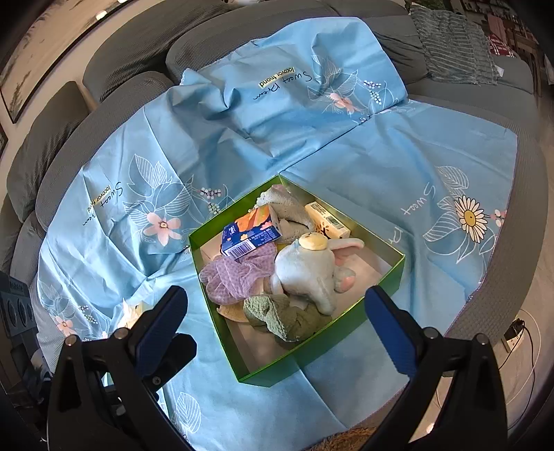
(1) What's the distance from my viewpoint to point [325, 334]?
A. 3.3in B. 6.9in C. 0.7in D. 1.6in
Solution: B
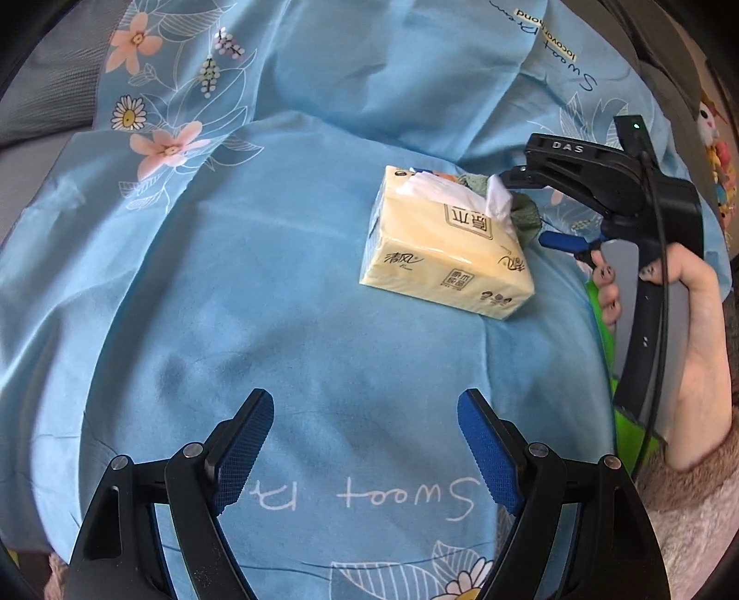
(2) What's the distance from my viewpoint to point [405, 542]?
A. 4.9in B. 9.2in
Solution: A
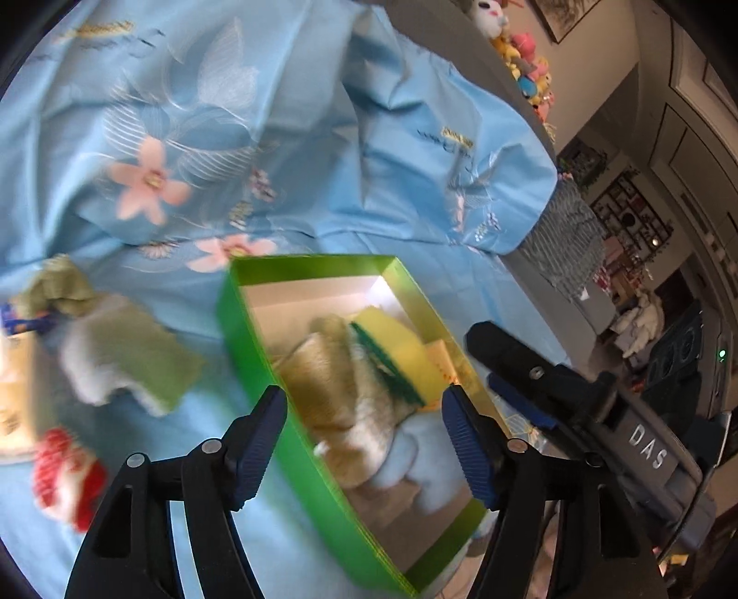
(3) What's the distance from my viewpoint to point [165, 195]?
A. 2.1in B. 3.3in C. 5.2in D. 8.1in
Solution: D
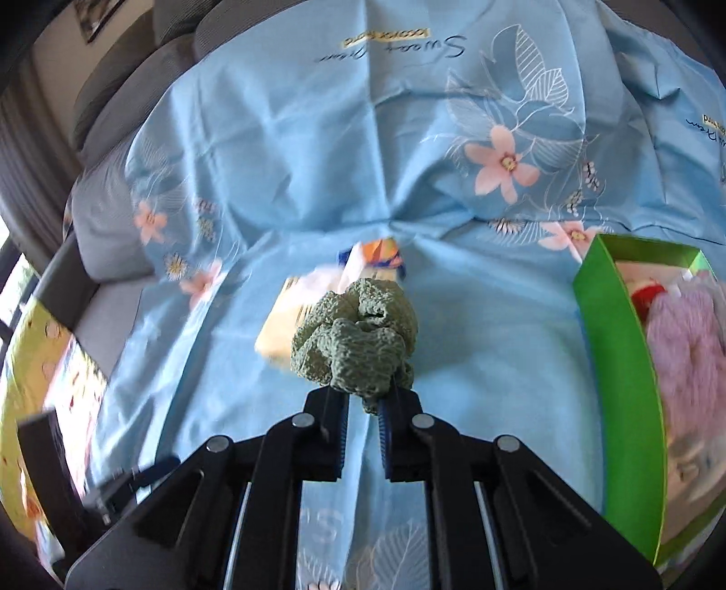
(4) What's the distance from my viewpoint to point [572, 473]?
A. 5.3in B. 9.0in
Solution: A
